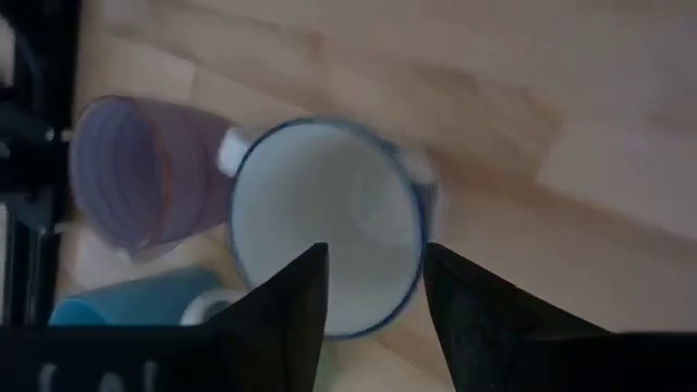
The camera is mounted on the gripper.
- viewer distance to the lavender mug at <130, 179>: 21 centimeters
- the spot at pixel <190, 132> depth from viewpoint: 19 centimeters
- the spot at pixel <453, 174> range from camera: 22 centimeters
- depth reading for the spot at pixel <499, 111>: 20 centimeters
- sensor-to-spot at pixel <462, 95> distance: 21 centimeters
- Euclidean distance the lavender mug at <130, 179> to the spot at pixel <488, 53>: 22 centimeters
- the spot at pixel <170, 74> depth beyond the spot at pixel <488, 53>: 10 centimeters
